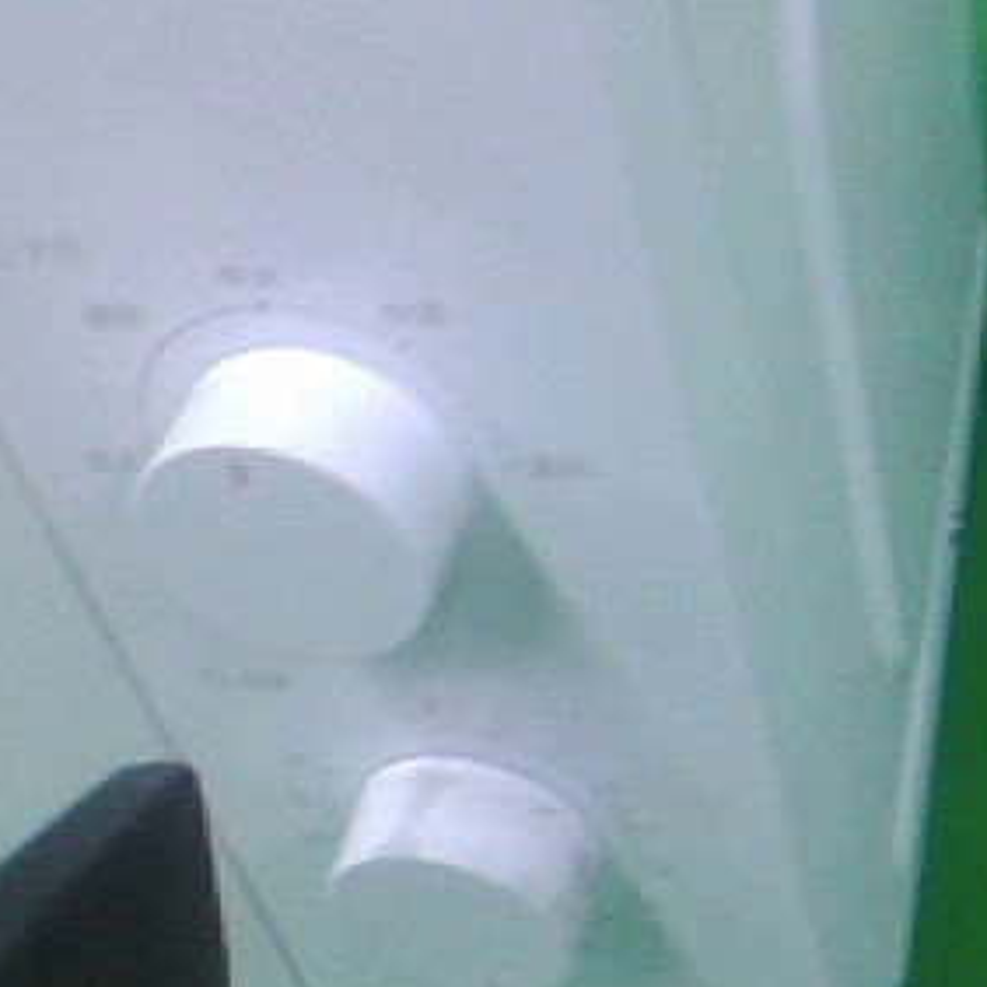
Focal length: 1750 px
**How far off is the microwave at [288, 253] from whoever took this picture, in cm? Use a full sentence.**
The estimated depth of the microwave at [288, 253] from the camera is 19.3cm.

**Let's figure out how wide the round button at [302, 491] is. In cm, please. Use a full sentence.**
The round button at [302, 491] is roughly 3.4cm across.

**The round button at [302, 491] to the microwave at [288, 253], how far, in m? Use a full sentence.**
The distance of the round button at [302, 491] from the microwave at [288, 253] is about 0.026m.

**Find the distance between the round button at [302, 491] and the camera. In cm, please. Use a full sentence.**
The estimated depth of the round button at [302, 491] from the camera is 19.4cm.

